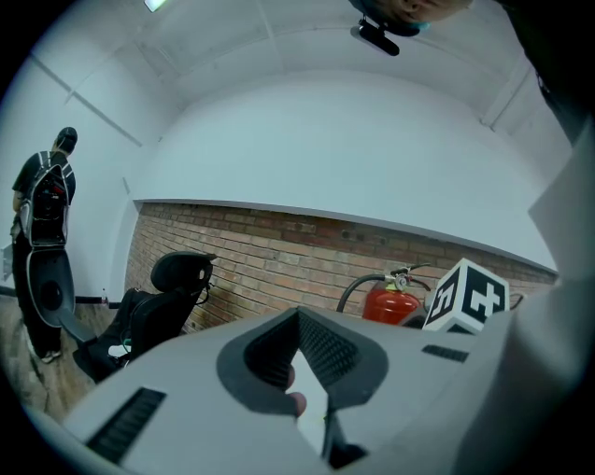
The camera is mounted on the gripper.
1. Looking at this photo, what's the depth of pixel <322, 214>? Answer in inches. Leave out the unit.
25.2
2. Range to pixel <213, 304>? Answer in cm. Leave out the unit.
74.2
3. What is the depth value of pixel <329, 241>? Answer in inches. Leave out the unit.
27.9
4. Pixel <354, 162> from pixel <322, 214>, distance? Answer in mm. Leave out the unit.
299
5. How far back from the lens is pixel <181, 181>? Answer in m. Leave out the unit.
0.859
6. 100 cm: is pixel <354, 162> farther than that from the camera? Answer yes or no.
No.
